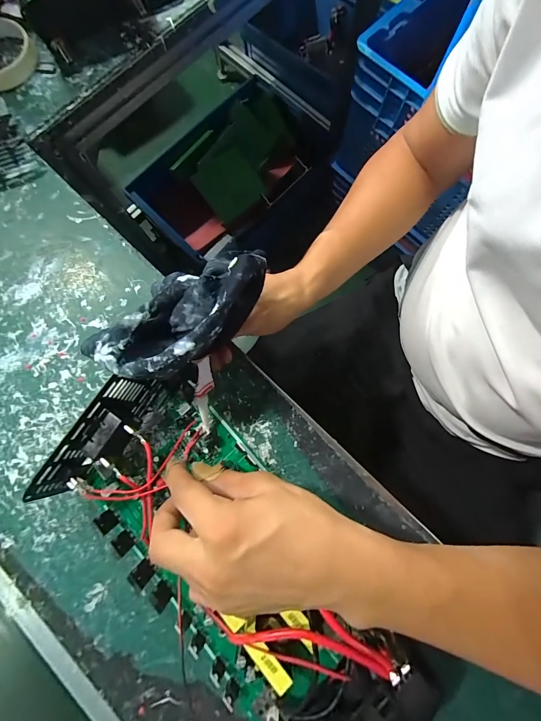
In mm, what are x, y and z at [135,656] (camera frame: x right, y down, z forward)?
(-109, 236, 297)

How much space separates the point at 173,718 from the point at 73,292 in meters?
0.372

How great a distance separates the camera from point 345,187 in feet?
2.636

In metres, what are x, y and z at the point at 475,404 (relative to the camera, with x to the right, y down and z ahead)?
(0.219, 0.042, 0.353)

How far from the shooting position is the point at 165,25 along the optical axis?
35.2cm

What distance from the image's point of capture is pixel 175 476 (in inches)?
9.80

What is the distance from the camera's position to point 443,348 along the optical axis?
35.7cm

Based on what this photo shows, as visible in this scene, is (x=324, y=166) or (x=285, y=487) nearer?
(x=285, y=487)

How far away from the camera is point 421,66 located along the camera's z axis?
609mm

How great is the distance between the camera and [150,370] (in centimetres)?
21.8

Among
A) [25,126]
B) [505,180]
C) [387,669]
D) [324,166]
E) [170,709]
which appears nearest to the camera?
[505,180]

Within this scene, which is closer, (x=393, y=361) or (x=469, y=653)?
(x=469, y=653)

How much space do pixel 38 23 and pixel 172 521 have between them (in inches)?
21.81

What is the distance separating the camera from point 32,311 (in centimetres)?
32.4

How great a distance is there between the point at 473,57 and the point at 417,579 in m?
0.349

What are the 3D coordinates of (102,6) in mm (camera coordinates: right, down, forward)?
(-197, -421, 337)

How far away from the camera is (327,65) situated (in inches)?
40.68

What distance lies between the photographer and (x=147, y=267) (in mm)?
329

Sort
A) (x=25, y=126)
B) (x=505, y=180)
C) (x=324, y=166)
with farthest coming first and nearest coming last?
(x=324, y=166), (x=25, y=126), (x=505, y=180)

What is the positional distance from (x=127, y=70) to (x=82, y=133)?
94 mm

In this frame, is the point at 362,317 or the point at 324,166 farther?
the point at 324,166

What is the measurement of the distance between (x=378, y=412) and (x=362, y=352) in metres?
0.095

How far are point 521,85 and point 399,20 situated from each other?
53.7cm
